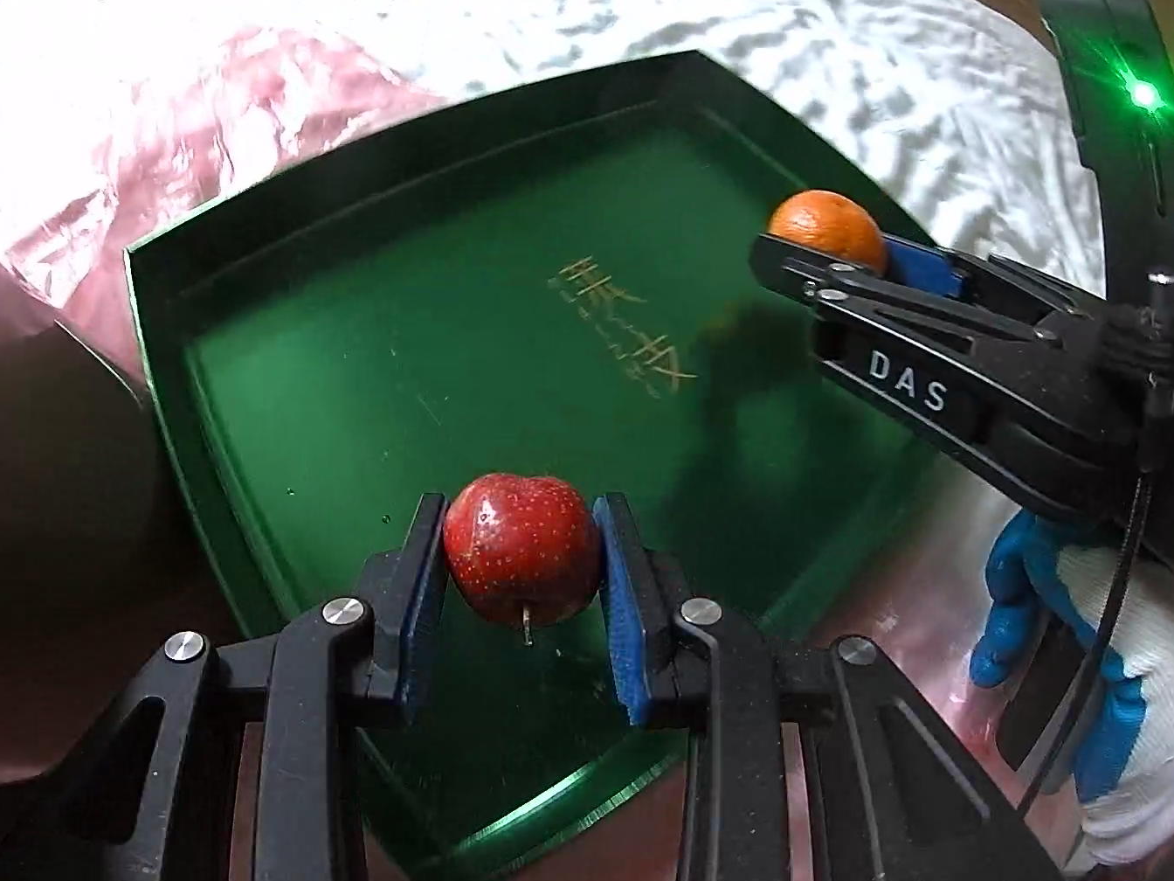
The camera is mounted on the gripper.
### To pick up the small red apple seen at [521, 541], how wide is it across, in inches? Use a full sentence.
For the small red apple seen at [521, 541], the width is 1.1 in.

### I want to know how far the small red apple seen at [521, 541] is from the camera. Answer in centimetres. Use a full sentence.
From the viewpoint of this photo, the small red apple seen at [521, 541] is 9.3 cm away.

